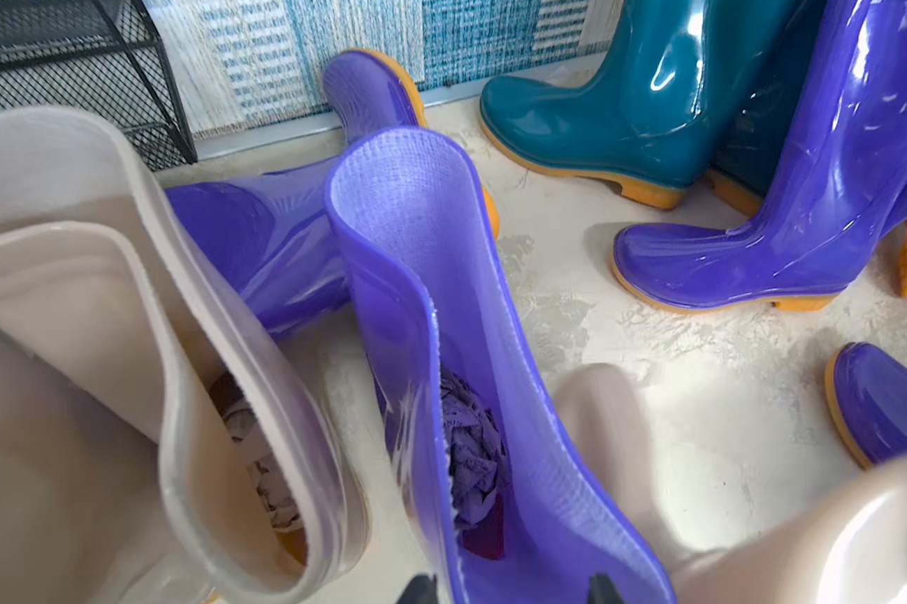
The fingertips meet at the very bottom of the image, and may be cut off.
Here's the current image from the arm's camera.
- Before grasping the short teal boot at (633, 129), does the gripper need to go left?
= no
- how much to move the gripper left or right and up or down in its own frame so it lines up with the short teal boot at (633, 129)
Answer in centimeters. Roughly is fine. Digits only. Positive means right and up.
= (11, 5)
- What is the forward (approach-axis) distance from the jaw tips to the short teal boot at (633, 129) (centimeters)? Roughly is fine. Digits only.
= 42
